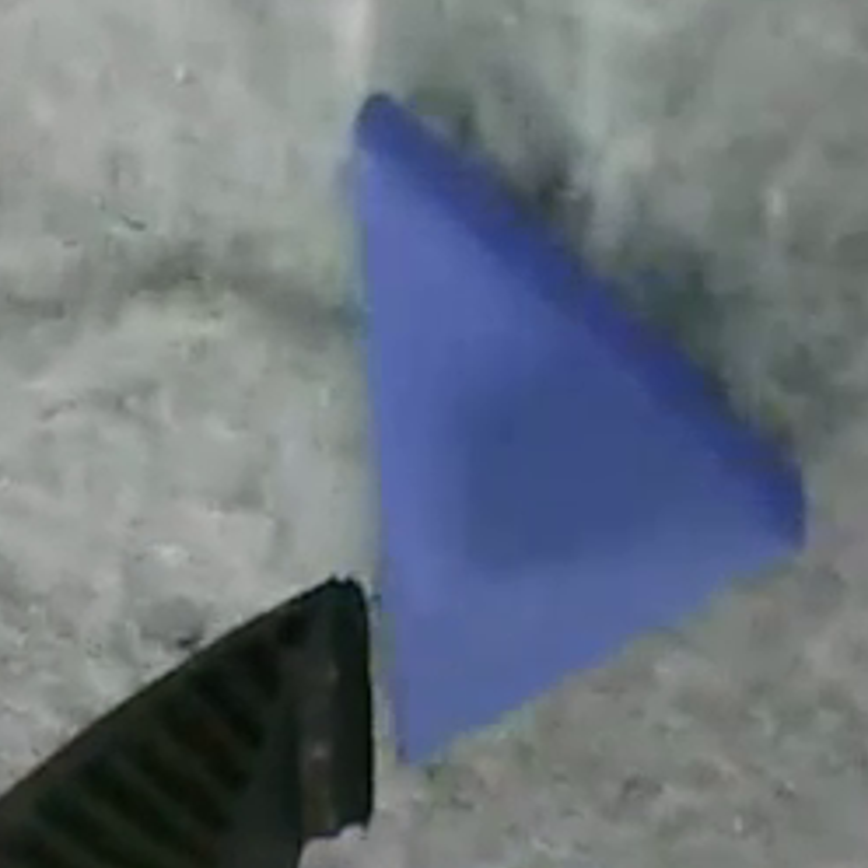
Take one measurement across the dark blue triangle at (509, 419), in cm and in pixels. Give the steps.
True size ≈ 2.9 cm
Endpoints: (373, 430), (729, 403)
Size in the image = √((729 - 373)² + (430 - 403)²) = 357 px
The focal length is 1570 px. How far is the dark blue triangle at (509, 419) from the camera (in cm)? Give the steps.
Distance = focal length × true size / size in the image = 1570 × 2.9 / 357 = 12.8 cm
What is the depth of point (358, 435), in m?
0.140
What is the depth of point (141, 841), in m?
0.097
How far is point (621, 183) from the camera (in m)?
0.123
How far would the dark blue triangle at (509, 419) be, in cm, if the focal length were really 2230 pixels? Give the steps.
Distance = focal length × true size / size in the image = 2230 × 2.9 / 357 = 18.1 cm
